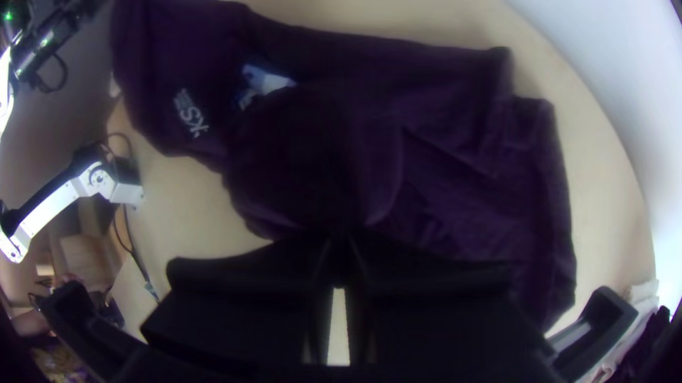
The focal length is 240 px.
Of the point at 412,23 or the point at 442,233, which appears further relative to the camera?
the point at 412,23

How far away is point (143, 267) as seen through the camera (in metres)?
0.309

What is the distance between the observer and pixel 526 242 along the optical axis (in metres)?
0.189

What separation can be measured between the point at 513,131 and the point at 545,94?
0.107 meters

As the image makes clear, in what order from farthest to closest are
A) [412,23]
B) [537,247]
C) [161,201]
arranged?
[161,201], [412,23], [537,247]

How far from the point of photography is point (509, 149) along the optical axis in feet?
0.650

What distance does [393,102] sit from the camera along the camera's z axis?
23.6cm

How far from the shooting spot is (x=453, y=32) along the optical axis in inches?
10.10

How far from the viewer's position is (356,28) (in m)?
0.284

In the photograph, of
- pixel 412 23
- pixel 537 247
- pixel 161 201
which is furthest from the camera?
pixel 161 201

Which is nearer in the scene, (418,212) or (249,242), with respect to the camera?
(418,212)

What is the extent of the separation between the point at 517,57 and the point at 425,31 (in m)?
0.129

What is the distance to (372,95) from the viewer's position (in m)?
0.237

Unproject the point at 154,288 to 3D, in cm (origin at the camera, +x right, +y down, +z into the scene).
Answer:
(-33.9, 22.9, 29.9)

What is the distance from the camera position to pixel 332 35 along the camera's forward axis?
0.268 metres

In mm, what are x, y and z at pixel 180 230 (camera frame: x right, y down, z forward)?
(-243, 103, 299)

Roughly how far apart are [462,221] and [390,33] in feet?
0.774

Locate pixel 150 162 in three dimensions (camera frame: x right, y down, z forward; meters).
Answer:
(-0.340, -0.001, 0.336)

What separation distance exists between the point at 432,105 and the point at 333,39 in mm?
138

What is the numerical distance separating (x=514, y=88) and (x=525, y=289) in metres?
0.235

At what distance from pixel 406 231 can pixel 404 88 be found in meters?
0.145

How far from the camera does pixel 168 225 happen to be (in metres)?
0.306
